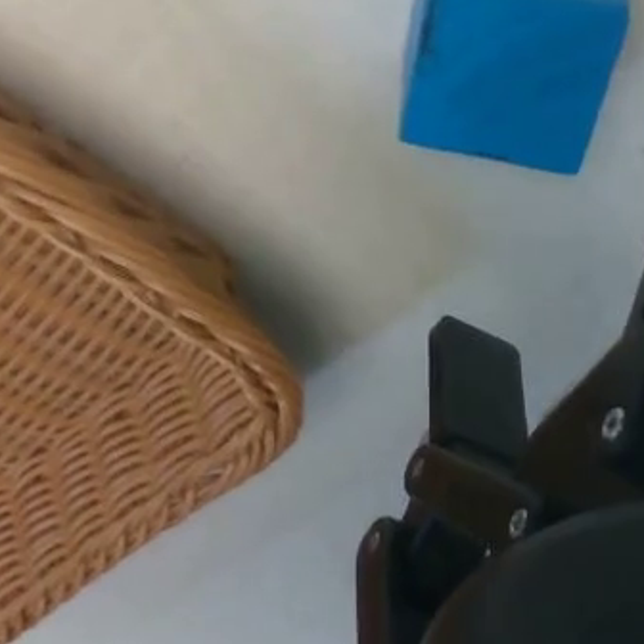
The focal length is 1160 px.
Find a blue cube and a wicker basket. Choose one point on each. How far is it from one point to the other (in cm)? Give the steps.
Blue cube: at (514, 27), depth ≈ 28.0 cm
Wicker basket: at (10, 347), depth ≈ 40.0 cm
Difference across the image ≈ 18.3 cm
Depth difference = 40.0 − 28.0 = 12.0 cm
Distance = √(difference across the image² + depth difference²) = √(18.3² + 12.0²) = 21.9 cm
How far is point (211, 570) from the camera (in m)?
0.511
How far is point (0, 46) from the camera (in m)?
0.341
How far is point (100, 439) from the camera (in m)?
0.414
